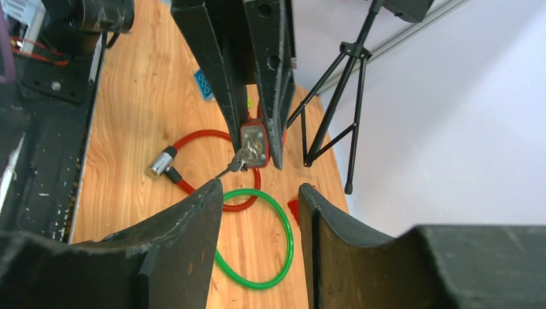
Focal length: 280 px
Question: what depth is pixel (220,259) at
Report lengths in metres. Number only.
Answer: 0.449

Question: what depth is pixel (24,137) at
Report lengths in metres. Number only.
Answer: 0.335

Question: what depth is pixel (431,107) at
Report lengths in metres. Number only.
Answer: 0.769

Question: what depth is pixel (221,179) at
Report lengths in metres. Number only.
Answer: 0.536

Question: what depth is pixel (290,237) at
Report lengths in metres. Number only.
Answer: 0.595

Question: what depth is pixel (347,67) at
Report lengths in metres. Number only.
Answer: 0.617

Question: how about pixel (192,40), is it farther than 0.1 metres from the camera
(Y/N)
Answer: Y

